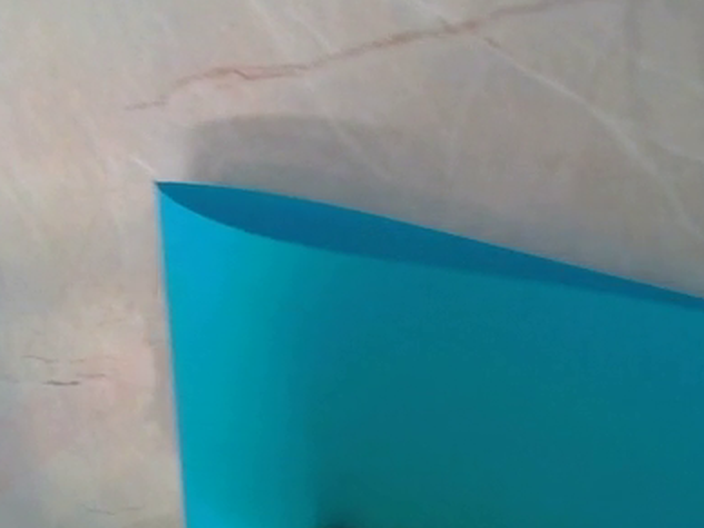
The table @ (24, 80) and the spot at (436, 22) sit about 6cm from each other.
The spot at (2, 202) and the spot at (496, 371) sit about 8cm from each other.
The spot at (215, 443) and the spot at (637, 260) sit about 6cm from each other.
